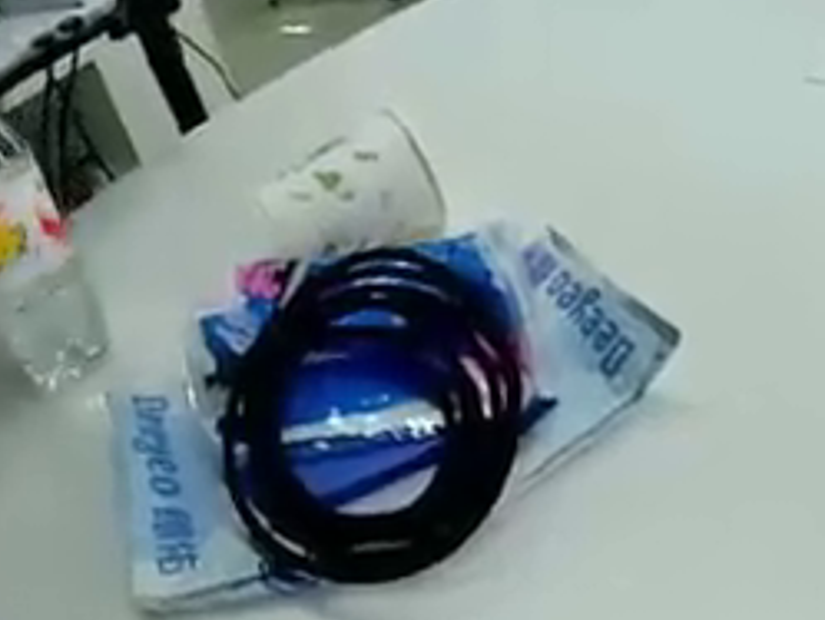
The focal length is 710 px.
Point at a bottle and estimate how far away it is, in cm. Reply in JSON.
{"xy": [41, 306], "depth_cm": 31.4}
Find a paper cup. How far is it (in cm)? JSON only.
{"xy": [366, 190], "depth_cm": 32.3}
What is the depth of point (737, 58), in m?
0.458
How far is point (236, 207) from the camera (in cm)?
44.4
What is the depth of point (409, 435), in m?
0.252
